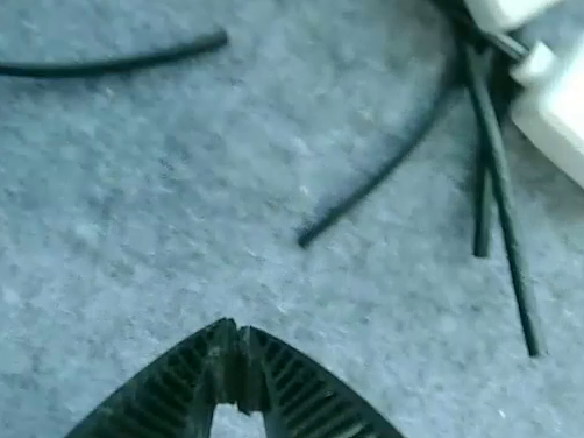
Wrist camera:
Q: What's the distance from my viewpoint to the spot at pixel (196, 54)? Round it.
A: Approx. 6 inches
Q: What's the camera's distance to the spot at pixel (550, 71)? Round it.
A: Approx. 6 inches
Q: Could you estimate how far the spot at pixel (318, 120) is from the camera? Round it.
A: Approx. 6 inches
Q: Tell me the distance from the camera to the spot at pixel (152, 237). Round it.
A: Approx. 6 inches
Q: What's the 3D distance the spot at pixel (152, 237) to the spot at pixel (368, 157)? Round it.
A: Approx. 3 inches
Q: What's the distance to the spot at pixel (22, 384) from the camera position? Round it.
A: Approx. 6 inches
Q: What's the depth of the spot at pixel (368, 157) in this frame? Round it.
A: Approx. 6 inches
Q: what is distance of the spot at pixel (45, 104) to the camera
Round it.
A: Approx. 6 inches
